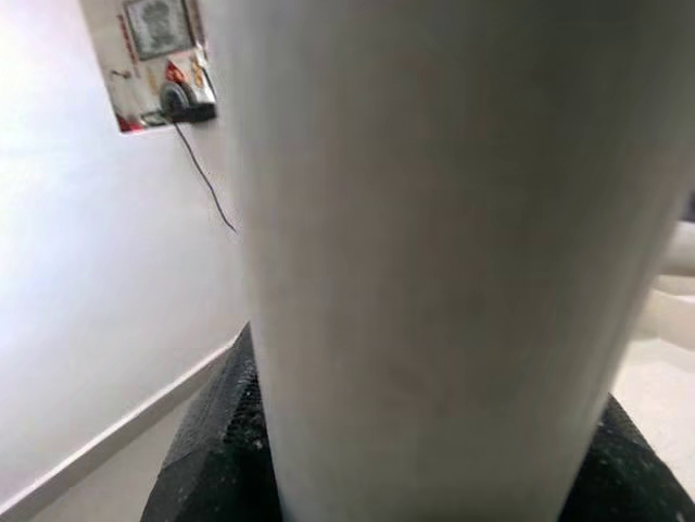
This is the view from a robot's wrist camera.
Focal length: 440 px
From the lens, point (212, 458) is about 6 centimetres away.
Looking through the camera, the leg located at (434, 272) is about 5 centimetres away.
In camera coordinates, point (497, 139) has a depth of 4 centimetres.
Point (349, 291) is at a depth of 5 centimetres.
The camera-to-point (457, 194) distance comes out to 5 centimetres.
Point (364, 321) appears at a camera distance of 5 centimetres.
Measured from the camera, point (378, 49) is 4 centimetres away.
